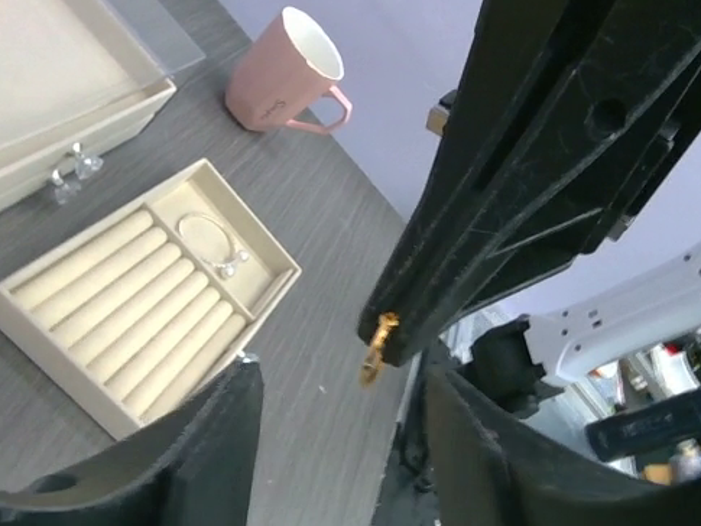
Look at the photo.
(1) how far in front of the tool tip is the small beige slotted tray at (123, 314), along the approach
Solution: 15.7 cm
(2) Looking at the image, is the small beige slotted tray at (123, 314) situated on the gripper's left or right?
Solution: left
